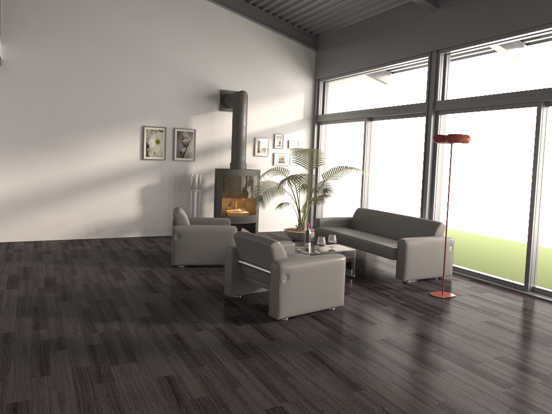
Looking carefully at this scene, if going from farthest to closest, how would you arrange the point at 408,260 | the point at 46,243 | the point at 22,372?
the point at 46,243, the point at 408,260, the point at 22,372

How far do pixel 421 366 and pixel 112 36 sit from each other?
6944mm

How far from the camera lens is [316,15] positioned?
857 centimetres

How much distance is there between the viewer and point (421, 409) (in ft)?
9.33

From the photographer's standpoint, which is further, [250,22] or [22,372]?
[250,22]

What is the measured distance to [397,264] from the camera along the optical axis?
19.3 feet

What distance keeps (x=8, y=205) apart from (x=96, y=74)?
248 centimetres

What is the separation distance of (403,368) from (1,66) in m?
7.06

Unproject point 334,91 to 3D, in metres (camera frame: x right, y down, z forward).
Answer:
(1.21, -2.02, 9.91)

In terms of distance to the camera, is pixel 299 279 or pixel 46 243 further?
pixel 46 243

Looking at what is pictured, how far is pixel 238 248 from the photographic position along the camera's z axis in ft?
15.8

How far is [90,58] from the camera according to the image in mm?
7764

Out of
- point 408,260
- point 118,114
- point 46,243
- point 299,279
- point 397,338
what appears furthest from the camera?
point 118,114

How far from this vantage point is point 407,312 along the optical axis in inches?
185

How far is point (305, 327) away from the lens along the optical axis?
416cm

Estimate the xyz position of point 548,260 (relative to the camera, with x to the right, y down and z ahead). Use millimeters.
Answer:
(4361, 1146, 7644)

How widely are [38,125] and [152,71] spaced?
2.04 metres

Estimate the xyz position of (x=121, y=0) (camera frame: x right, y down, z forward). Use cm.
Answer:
(-256, -312, 790)

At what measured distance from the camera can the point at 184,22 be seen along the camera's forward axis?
27.6 feet

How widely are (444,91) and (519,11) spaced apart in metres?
1.48

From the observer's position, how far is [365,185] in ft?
27.5

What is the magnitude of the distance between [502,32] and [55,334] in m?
5.79

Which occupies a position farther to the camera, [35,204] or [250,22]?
[250,22]
